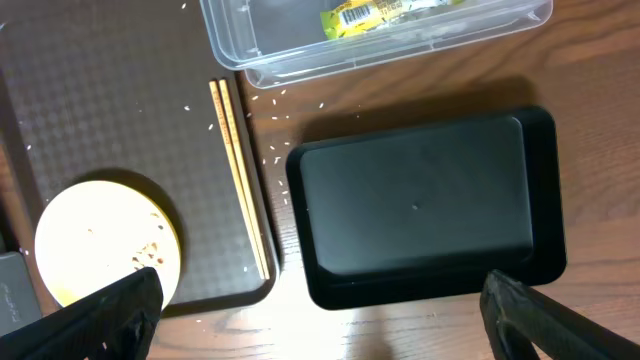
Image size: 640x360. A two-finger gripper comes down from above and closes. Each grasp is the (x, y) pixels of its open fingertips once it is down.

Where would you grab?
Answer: [[516, 200], [562, 186]]

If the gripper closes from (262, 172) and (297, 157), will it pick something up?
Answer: No

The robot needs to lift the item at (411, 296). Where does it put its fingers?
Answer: [[294, 258], [319, 246]]

